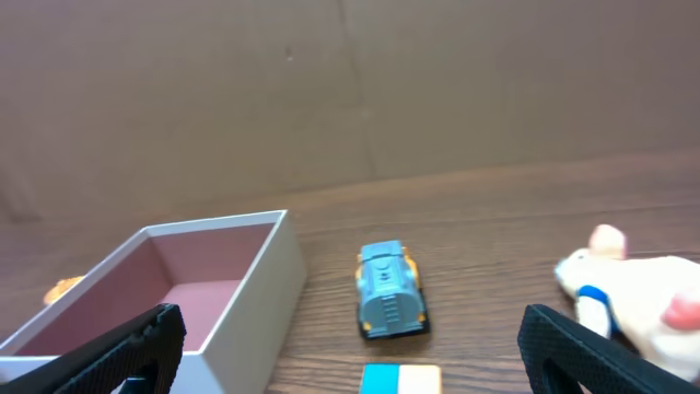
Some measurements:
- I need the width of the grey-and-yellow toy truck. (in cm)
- 5.2 cm
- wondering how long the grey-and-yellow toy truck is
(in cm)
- 8.2 cm
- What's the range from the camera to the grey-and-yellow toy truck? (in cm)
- 28.6 cm
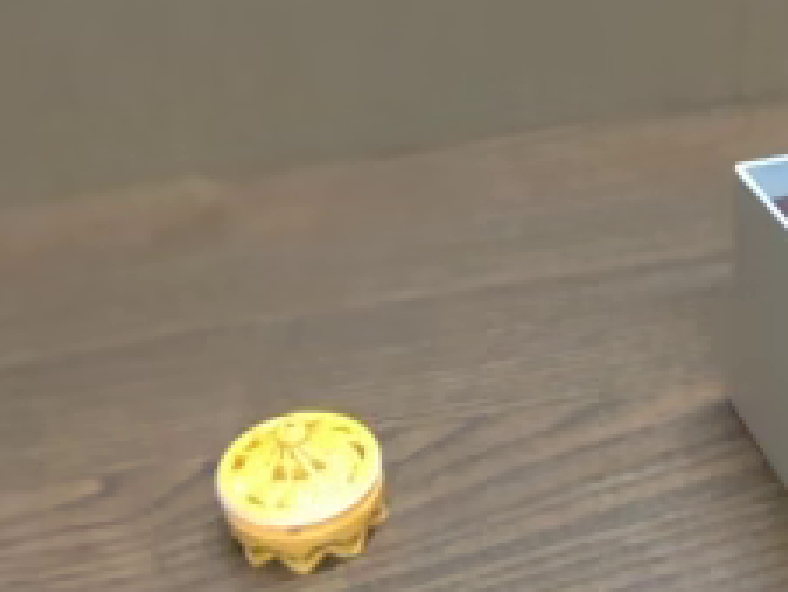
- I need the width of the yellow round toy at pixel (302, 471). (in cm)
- 4.7 cm
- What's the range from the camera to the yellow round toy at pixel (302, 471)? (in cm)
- 34.8 cm
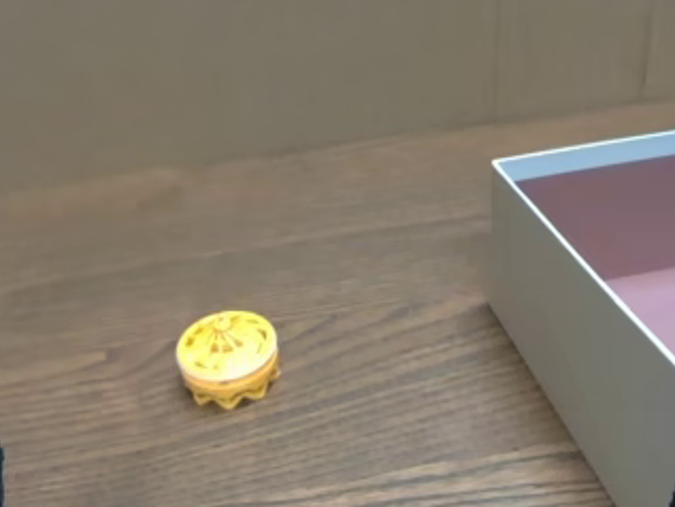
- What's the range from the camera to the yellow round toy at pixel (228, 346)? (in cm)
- 34.8 cm
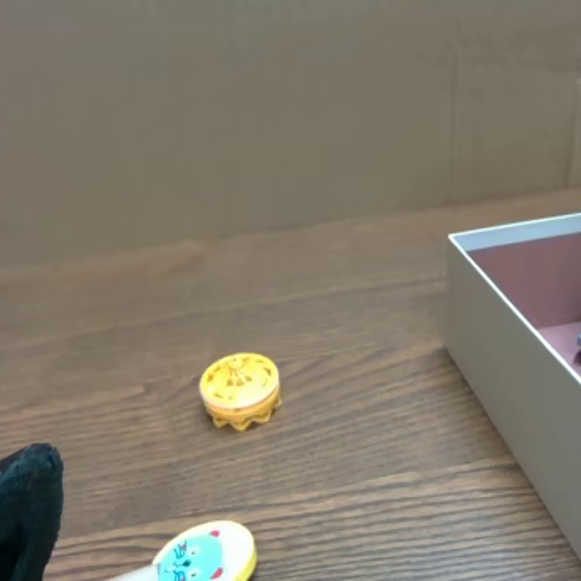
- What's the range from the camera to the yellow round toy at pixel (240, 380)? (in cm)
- 34.9 cm
